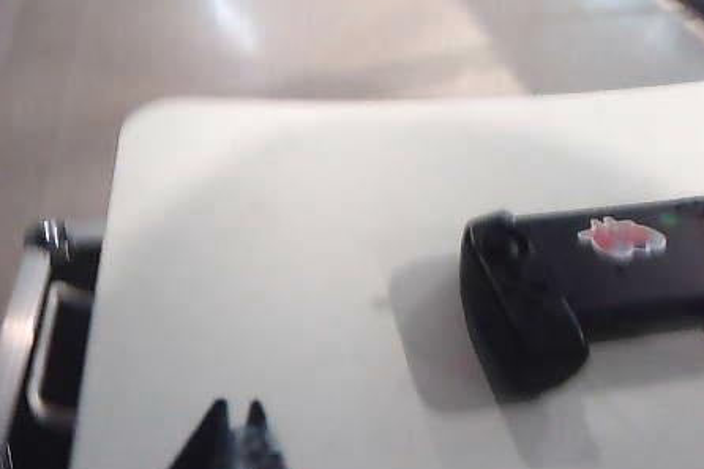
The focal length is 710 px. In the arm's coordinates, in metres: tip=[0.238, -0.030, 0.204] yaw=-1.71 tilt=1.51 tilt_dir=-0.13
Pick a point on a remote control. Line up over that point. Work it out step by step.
Remote control: at (632, 275)
Going straight down, the gripper lands: below the picture
Gap right in the picture ≈ 0.185 m
Gap up in the picture ≈ 0.254 m
Picture right, in the arm's axes = (cos(yaw), sin(yaw)) = (cos(-1.71), sin(-1.71)) = (-0.139, -0.990)
Picture up, in the arm's axes = (-sin(yaw), cos(yaw)) = (0.990, -0.139)
Move = gap right * picture right + gap up * picture up = 0.185 * (-0.139, -0.990) + 0.254 * (0.990, -0.139) = (0.226, -0.218) m
Target = tip + move = (0.238, -0.030) + (0.226, -0.218) = (0.464, -0.248) m
Length of the move = sqrt(0.226^2 + (-0.218)^2) = 0.314 m
Lined up already (within 0.02 m)? 0.314 >= 0.02, so no
